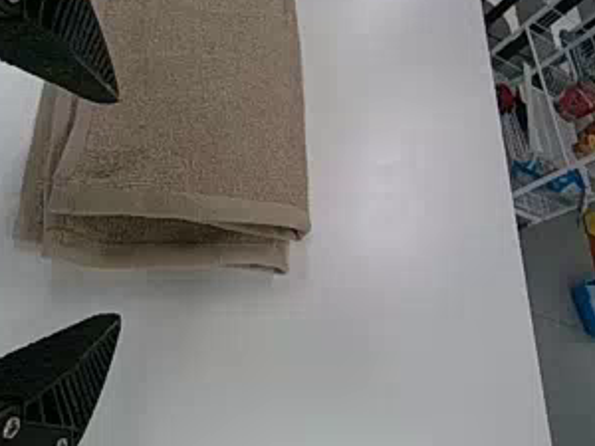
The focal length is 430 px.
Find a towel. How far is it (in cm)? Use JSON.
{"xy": [165, 183], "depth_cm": 25.7}
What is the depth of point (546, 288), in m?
1.711
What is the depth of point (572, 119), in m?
1.505
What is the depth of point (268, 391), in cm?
26.6
